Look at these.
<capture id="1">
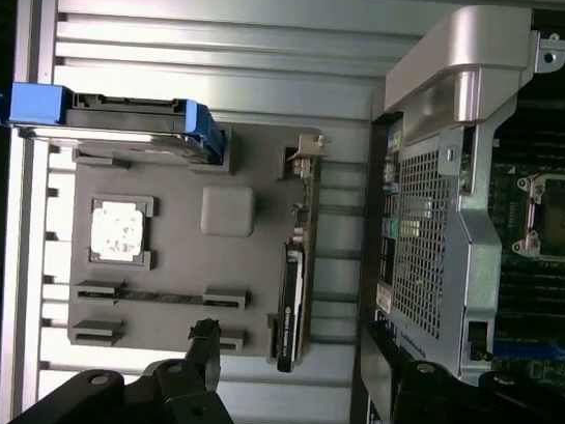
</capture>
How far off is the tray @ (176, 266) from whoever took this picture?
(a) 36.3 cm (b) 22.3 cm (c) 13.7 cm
a
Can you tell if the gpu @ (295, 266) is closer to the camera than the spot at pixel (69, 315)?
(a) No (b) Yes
b
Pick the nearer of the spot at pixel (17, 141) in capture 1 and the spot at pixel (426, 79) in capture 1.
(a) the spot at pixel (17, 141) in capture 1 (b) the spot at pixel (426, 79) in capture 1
b
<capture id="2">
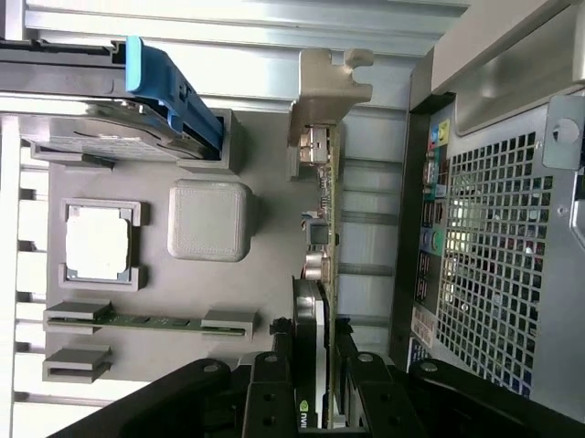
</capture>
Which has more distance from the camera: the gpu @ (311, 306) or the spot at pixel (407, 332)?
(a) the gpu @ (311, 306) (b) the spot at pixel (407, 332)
b
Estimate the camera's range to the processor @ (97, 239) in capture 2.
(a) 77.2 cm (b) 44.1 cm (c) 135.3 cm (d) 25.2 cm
d
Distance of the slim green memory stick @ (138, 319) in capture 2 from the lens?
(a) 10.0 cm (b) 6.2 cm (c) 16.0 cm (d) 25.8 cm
d
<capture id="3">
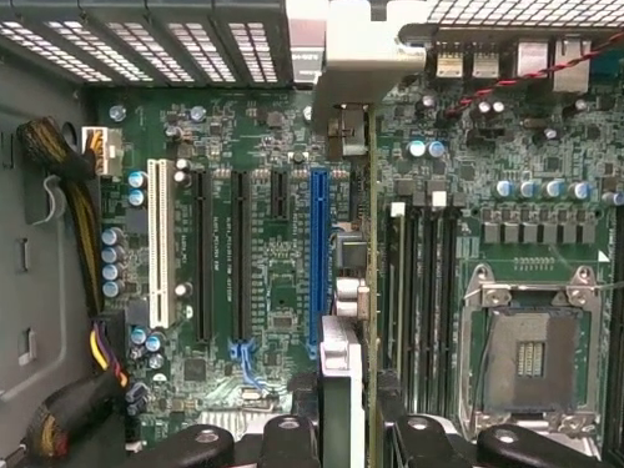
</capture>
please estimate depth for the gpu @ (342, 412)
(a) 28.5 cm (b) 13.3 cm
b
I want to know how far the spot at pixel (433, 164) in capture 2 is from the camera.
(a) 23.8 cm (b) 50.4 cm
a
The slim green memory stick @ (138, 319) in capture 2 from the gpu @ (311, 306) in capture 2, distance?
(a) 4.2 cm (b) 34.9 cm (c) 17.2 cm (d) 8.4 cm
c
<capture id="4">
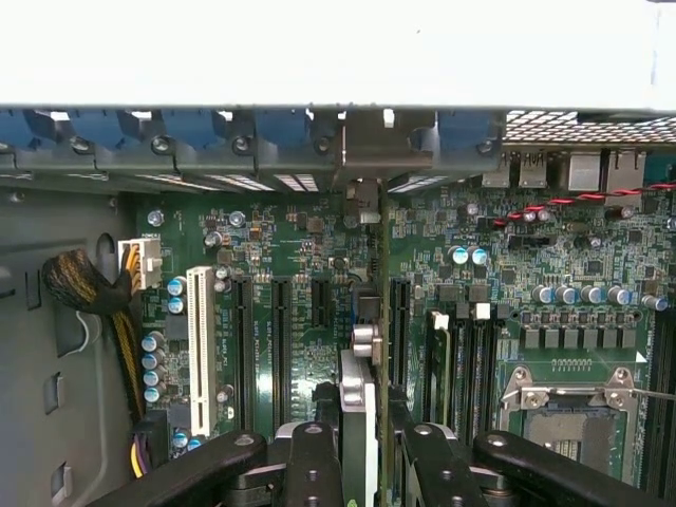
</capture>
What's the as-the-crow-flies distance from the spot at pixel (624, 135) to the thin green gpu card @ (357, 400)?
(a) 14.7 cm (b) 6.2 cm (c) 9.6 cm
a
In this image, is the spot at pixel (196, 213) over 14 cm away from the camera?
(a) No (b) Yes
b
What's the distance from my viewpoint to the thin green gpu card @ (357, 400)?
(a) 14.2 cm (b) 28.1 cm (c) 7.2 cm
a
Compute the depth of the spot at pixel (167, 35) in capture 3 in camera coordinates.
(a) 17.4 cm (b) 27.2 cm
a
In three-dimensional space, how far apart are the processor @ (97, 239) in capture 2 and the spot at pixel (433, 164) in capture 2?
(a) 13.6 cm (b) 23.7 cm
b
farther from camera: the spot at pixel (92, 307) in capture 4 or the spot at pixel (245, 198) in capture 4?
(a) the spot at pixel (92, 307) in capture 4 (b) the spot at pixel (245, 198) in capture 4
b
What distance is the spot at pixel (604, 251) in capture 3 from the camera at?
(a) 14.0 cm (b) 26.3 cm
b
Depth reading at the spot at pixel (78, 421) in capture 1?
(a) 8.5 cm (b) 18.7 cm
a
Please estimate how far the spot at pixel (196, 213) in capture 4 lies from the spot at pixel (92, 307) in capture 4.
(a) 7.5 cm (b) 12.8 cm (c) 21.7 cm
a
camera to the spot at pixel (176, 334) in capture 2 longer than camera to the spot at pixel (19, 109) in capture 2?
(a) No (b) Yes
b
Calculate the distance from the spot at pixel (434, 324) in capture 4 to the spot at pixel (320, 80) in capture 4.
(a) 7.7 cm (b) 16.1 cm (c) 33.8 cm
b
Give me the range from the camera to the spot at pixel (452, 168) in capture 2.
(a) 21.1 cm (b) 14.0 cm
a
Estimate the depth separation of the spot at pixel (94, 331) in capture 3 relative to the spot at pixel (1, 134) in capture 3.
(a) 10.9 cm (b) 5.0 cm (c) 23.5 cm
b
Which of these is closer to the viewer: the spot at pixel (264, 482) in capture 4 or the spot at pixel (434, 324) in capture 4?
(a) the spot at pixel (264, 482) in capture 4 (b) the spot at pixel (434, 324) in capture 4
a
